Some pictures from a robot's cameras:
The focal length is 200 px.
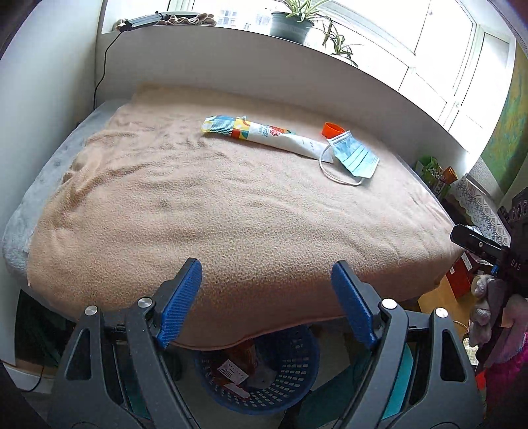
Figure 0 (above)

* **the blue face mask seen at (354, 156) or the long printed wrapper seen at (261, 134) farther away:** the blue face mask
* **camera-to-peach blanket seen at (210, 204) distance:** 0.177 meters
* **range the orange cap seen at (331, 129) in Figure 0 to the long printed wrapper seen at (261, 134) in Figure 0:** 0.167 meters
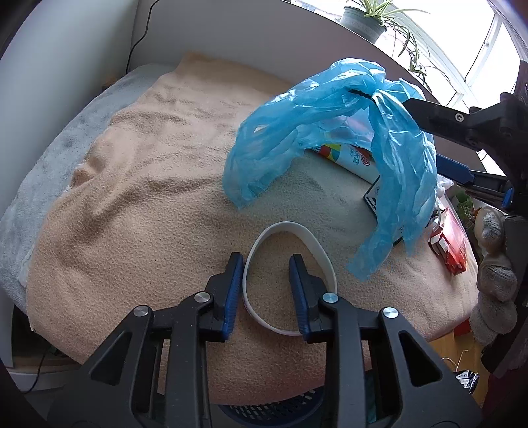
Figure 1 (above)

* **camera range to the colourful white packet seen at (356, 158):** 0.208 meters
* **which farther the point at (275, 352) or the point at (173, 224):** the point at (173, 224)
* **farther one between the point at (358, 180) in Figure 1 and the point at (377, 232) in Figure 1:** the point at (358, 180) in Figure 1
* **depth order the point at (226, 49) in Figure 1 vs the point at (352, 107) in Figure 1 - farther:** the point at (226, 49) in Figure 1
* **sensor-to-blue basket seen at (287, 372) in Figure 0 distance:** 0.385 meters
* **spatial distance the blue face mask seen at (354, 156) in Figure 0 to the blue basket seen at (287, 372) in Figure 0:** 0.514 meters
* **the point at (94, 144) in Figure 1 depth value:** 0.125 meters
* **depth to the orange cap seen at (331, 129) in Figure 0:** 0.353 meters
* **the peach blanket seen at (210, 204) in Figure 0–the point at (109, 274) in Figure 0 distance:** 0.108 meters
